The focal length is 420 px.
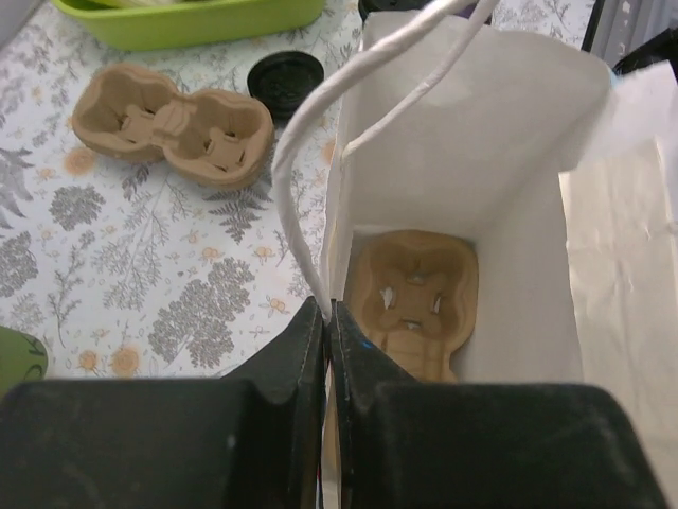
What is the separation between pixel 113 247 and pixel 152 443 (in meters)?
0.492

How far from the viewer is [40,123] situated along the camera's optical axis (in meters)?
0.511

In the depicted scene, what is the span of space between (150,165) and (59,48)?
22.8cm

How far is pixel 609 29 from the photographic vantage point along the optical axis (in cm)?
56.8

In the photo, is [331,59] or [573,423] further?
[331,59]

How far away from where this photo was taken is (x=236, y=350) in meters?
0.433

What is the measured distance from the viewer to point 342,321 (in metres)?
0.115

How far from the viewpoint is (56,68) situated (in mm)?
536

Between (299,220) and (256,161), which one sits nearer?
(256,161)

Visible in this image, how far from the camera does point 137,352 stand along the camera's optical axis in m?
0.431

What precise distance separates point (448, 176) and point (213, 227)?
0.297 meters

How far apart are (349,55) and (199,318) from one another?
0.384m

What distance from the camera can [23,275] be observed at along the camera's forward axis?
454 millimetres

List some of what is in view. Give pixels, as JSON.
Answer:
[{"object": "cup carrier", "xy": [415, 295]}]

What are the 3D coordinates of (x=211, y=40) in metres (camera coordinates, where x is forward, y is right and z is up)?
(0.537, -0.156, 0.283)

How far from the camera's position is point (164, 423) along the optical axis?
3.1 centimetres

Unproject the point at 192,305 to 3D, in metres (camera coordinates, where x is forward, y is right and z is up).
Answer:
(0.446, -0.149, -0.051)

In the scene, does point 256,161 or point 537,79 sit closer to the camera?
point 537,79
